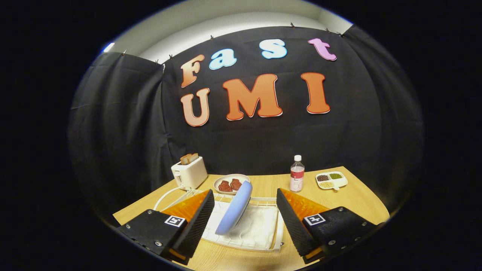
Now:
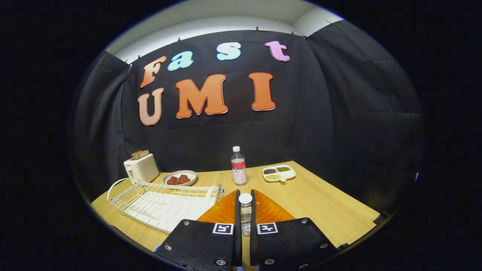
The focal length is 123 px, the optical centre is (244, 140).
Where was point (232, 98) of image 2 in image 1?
[285, 99]
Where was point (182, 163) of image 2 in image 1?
[232, 165]
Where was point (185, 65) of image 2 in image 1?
[229, 64]
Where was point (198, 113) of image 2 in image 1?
[250, 115]
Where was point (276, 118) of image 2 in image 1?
[330, 121]
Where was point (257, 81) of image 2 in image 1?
[310, 82]
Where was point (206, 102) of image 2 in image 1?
[259, 104]
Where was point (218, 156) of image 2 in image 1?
[271, 160]
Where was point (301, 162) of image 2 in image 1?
[350, 168]
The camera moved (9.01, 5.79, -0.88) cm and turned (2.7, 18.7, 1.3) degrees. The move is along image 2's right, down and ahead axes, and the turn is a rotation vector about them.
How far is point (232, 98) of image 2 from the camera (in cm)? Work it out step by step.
Same point in image 1: (285, 99)
Lens distortion: too large to triangulate
Estimated depth ~ 71.4 cm
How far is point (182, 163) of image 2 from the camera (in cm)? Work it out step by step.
Same point in image 1: (232, 165)
Lens distortion: too large to triangulate
Estimated depth ~ 75.0 cm
